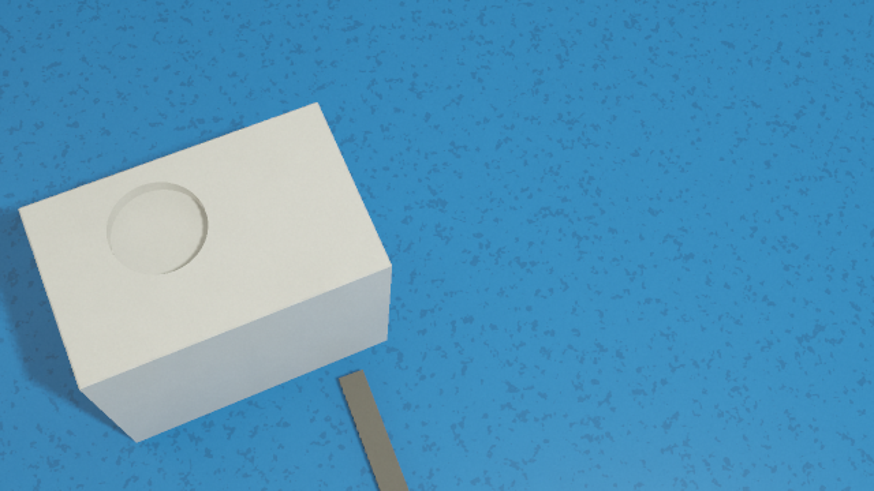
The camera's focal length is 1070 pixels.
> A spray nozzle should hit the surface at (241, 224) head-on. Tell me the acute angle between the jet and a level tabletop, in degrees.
90 degrees.
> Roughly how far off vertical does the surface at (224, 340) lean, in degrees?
0 degrees.
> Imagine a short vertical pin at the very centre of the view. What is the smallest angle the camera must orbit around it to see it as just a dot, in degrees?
21 degrees.
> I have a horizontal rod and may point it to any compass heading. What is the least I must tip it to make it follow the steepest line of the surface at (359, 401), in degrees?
0 degrees.
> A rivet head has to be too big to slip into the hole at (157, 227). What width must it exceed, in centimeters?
3 centimetres.
